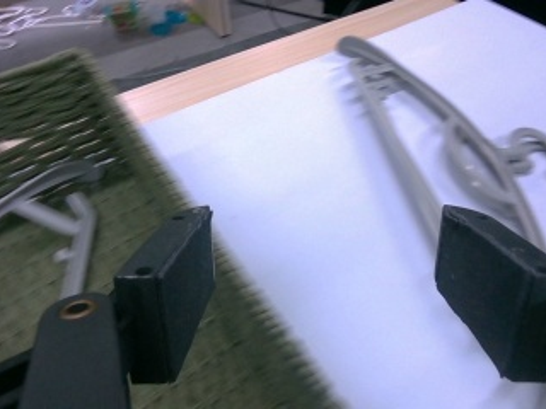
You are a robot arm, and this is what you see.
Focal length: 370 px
what is distance of the spot at (413, 268) to the camera
Answer in a sentence.
It's 29 centimeters away.
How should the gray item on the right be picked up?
Grip one of its thin bars gently, without squeezing hard enough to bend it.
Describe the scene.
A gripper with two black fingers is over a white surface with a light wood edge. A green woven container on the left holds a gray plastic item, and another gray item with a curved frame lies on the right. Blurry items are visible in the background.
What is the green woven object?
A basket.
